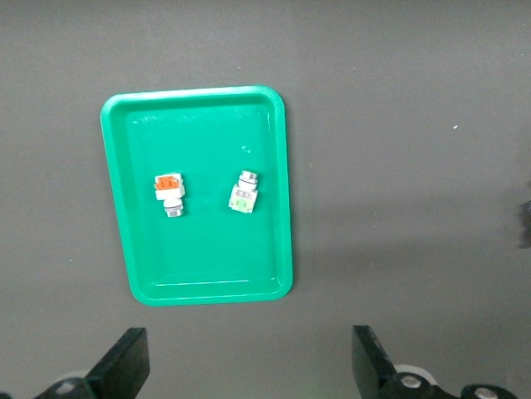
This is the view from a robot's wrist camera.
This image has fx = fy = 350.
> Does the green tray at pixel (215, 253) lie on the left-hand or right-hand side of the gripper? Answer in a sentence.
The side of the gripper that the green tray at pixel (215, 253) is on is the left.
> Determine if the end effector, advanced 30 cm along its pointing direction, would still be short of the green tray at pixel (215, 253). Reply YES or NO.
YES
